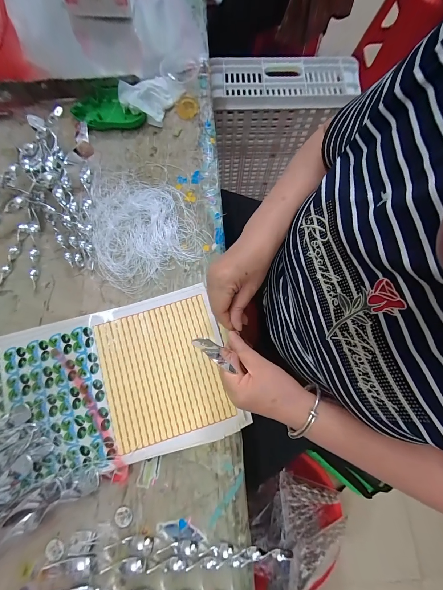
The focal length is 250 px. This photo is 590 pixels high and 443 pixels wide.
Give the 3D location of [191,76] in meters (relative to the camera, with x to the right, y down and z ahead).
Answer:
(-0.060, -0.433, 0.490)

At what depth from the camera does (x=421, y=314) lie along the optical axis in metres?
0.184

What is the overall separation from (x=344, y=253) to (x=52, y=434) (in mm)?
444

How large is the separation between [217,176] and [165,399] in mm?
402

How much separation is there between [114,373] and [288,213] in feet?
1.103

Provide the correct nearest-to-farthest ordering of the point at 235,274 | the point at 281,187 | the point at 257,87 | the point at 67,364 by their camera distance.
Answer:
the point at 235,274, the point at 281,187, the point at 67,364, the point at 257,87

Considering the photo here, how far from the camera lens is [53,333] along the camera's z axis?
15.07 inches

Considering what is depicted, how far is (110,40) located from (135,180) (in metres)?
0.377

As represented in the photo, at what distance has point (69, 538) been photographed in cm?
33.7

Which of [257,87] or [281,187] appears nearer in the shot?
[281,187]

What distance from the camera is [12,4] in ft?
1.624

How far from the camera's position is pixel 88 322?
0.388 m

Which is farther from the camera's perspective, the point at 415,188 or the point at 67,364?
the point at 67,364

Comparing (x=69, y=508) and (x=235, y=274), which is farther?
(x=69, y=508)

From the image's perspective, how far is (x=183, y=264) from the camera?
424mm

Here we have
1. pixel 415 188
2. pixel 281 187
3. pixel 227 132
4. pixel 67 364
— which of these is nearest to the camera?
pixel 415 188

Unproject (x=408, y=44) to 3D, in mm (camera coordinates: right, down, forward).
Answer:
(737, -989, 975)

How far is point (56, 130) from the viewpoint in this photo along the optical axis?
46.1 cm

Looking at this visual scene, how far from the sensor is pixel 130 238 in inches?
16.83

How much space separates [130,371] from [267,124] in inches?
26.30

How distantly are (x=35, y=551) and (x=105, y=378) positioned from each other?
0.240 metres

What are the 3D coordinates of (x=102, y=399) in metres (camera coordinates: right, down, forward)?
(-0.174, 0.154, 0.364)

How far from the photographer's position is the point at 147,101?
466mm
